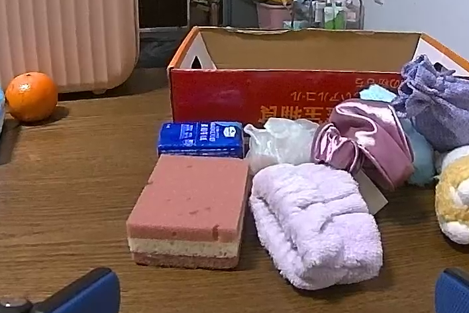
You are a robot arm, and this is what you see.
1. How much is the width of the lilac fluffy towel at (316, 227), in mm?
around 66mm
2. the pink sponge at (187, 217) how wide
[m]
around 0.071m
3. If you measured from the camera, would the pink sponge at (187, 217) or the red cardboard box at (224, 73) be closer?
the pink sponge
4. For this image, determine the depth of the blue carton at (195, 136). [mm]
around 423mm
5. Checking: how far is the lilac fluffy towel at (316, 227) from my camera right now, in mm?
around 272mm
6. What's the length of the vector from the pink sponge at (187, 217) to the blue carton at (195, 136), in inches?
around 5.5in
